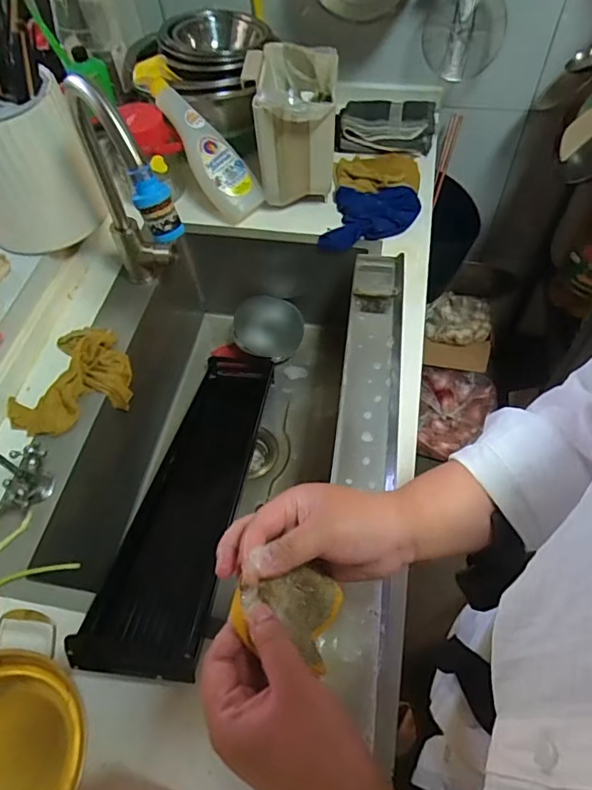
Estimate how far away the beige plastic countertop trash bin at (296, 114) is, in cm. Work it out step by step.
Edges: (287, 42), (287, 206)
Actual span ~ 27.9 cm
Apparent span = 206 - 42 = 164 px
Focal length ~ 510 px
Distance from the camera = focal length * actual span / apparent span = 510 * 27.9 / 164 = 86.8 cm
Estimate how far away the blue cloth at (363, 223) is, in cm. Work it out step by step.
Edges: (318, 245), (416, 193)
Actual span ~ 20.2 cm
Apparent span = sqrt((416 - 318)**2 + (245 - 193)**2) = 111 px
Distance from the camera = focal length * actual span / apparent span = 510 * 20.2 / 111 = 92.8 cm
